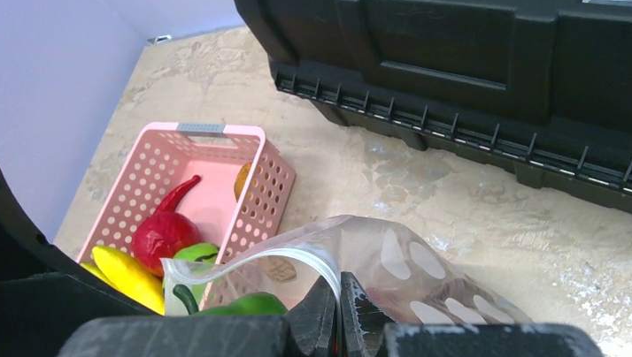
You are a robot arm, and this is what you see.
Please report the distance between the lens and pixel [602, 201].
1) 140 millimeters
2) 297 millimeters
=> 2)
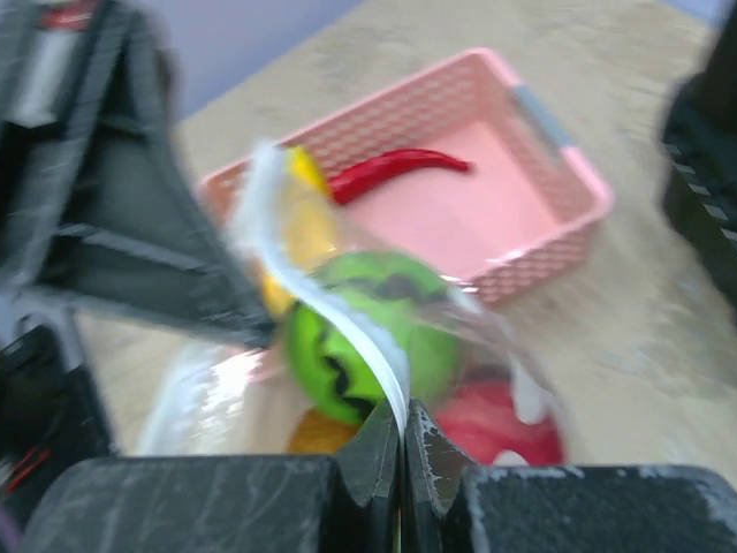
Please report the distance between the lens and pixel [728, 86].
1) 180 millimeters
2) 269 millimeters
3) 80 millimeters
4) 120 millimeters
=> 2)
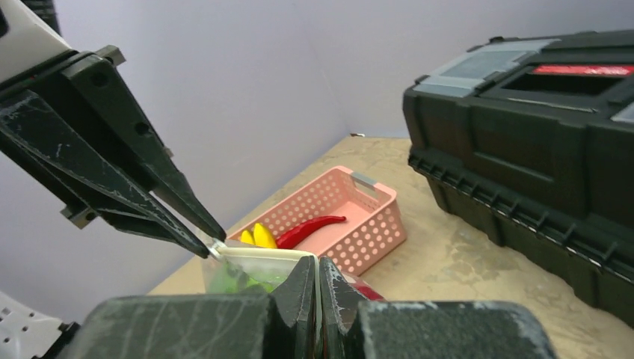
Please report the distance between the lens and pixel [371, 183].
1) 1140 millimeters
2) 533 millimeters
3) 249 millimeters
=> 2)
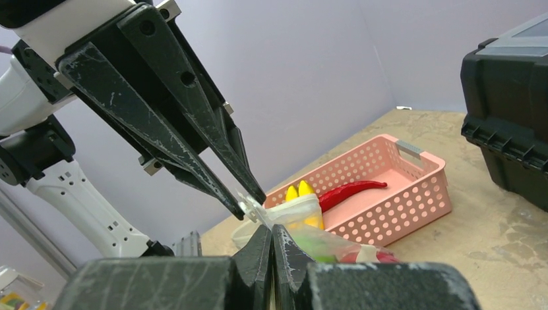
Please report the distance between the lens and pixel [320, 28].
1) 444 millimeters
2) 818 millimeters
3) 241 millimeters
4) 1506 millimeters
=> 2)
